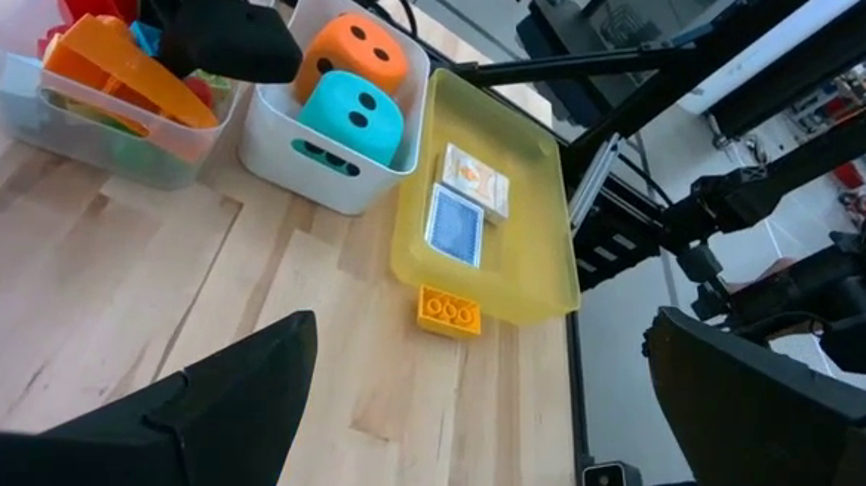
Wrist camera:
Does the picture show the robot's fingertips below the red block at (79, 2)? Yes
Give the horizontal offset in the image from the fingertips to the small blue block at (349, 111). 8.2 cm left
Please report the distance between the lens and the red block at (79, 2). Around 34.5 cm
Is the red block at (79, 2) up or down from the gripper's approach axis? Up
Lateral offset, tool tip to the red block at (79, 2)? 27.1 cm left
